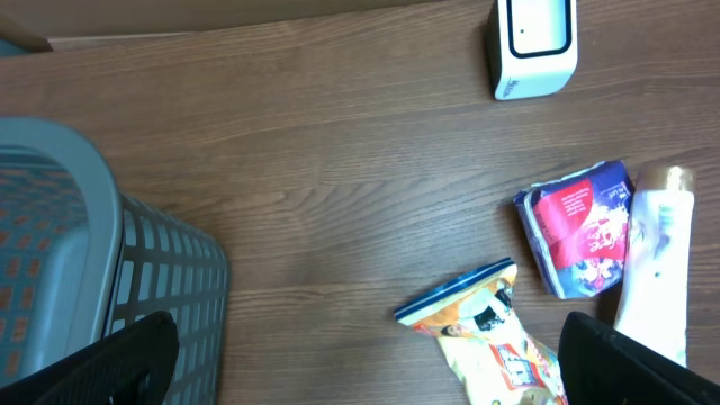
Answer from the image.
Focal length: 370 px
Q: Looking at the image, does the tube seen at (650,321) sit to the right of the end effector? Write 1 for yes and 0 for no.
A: 1
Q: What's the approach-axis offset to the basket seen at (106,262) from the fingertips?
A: about 9 cm
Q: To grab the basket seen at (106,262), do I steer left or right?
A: left
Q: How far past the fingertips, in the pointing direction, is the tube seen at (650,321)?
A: about 20 cm
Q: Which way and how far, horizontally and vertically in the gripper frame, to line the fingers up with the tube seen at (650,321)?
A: 28 cm right, 19 cm down
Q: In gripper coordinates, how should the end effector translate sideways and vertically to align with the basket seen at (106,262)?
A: 14 cm left, 4 cm down
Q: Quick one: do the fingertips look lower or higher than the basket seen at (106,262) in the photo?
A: lower
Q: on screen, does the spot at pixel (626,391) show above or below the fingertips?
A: below
